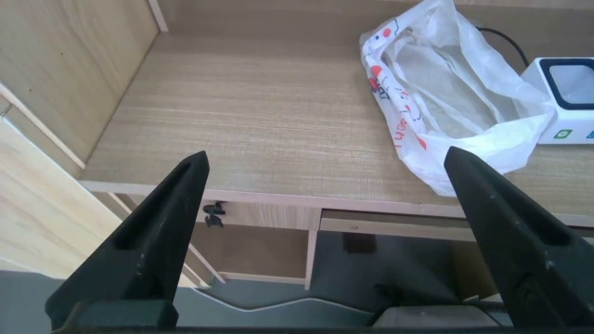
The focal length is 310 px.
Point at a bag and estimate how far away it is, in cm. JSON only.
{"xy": [445, 93], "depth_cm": 47.8}
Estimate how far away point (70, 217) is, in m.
0.507
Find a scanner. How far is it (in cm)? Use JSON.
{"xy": [567, 88], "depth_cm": 41.1}
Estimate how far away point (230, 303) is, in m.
0.973
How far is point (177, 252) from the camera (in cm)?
9.7
